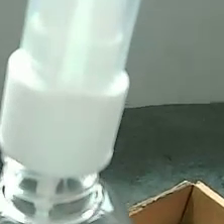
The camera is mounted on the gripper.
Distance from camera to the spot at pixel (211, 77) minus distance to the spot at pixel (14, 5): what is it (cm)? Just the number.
9.2
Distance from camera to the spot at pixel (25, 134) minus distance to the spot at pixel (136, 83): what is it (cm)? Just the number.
-38.8
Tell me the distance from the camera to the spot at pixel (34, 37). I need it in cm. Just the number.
7.2
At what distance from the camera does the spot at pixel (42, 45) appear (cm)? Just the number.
7.1
